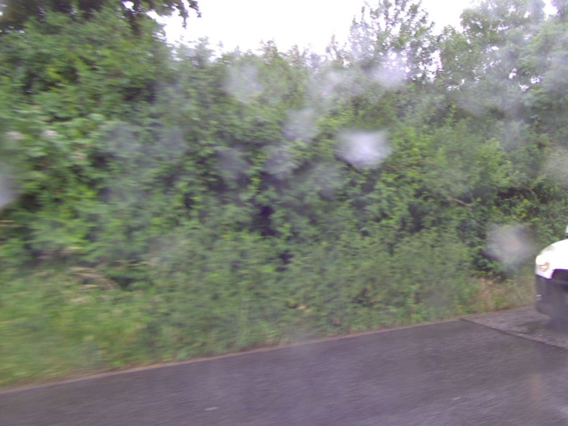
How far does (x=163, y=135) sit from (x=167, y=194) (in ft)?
2.72

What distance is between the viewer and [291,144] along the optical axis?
623 centimetres

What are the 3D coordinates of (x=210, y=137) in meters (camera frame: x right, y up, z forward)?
(-0.86, 0.86, 5.83)

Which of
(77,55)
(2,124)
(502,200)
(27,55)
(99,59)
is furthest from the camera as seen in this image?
(502,200)

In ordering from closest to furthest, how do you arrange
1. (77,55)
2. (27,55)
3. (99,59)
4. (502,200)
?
(77,55) → (99,59) → (27,55) → (502,200)

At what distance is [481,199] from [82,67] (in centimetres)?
664

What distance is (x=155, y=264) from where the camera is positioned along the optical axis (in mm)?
5120

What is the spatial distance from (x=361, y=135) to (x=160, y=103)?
300 cm

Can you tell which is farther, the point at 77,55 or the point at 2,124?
the point at 77,55

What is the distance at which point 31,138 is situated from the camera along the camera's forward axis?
5374mm

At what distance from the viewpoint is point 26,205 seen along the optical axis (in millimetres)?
5490

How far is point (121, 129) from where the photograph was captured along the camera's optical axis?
632 cm

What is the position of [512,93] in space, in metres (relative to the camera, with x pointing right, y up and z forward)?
(5.23, 2.61, 10.75)

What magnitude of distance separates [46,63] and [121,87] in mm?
1271

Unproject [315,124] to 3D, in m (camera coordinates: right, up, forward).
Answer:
(0.43, 1.14, 6.47)

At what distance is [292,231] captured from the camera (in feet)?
20.2

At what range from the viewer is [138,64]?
6.75 meters

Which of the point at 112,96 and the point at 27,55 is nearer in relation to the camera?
the point at 112,96

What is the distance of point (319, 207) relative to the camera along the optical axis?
20.9ft

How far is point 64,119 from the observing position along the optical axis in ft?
19.9

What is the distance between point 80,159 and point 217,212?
1669 millimetres

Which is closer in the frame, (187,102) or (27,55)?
(187,102)

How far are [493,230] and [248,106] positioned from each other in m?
4.39
